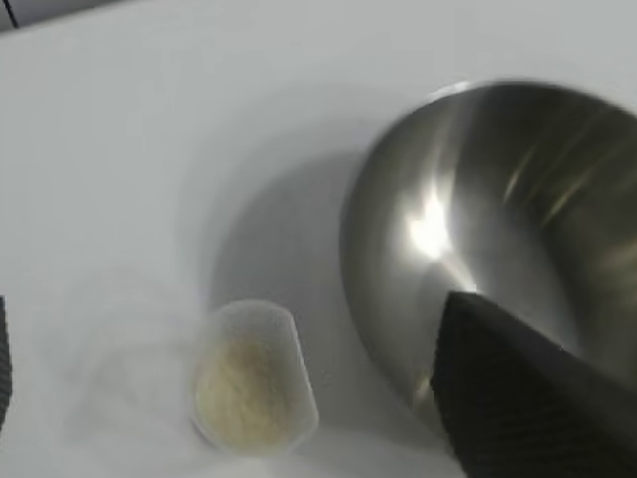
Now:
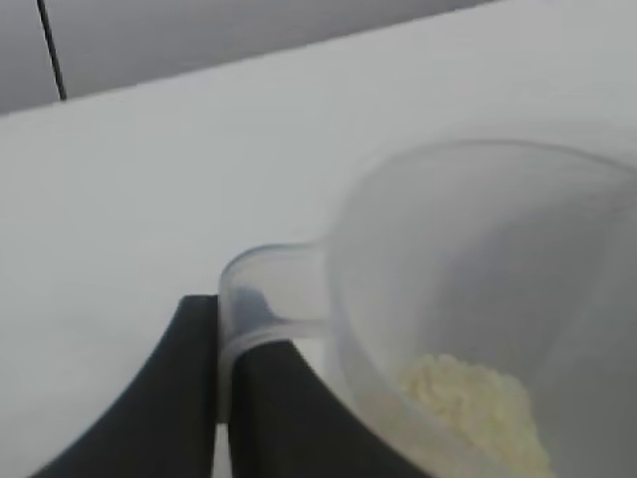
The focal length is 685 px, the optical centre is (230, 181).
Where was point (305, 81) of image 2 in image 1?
[172, 55]
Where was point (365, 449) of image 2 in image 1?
on the gripper
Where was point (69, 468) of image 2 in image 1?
on the gripper
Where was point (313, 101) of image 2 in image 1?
[175, 77]
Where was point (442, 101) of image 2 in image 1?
[264, 83]
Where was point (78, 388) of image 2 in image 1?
[17, 299]
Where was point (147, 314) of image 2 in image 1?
[55, 252]
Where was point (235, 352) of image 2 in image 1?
on the gripper
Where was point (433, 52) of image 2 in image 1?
[270, 28]
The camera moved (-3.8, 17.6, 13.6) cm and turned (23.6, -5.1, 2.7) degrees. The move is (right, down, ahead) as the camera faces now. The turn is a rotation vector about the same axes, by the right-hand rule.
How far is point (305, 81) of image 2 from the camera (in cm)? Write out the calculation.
In image 1: (172, 55)
Lens distortion: small
Corrected for the turn = (172, 55) rotated by (-23.6, 5.1, -2.7) degrees = (235, 343)
Parallax in y = 343 - 81 = 262 px
Pixels from centre = 343 - 181 = 162 px
Depth = (focal length * move down - pixels from centre * move ahead) / parallax = (685 * 17.6 - 162 * 13.6) / 262 = (12056 - 2203.2) / 262 = 9852.8 / 262 = 37.6 cm
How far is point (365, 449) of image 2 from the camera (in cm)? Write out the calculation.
In image 1: it moves with the camera, so can't triangulate
Estimated depth ~ 7.3 cm
